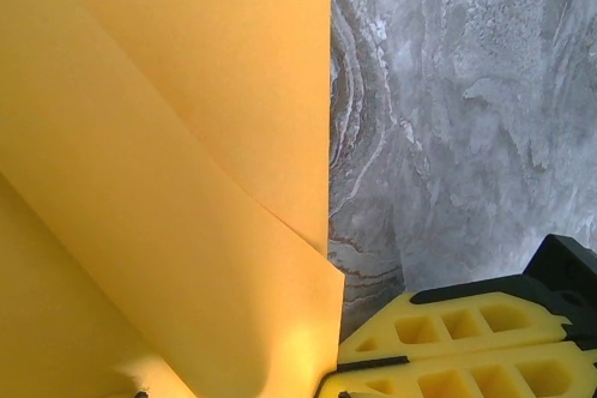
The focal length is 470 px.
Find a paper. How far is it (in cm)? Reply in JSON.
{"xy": [225, 291], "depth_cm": 8.8}
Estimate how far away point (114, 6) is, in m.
0.067
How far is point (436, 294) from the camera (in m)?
0.142
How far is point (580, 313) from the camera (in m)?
0.130
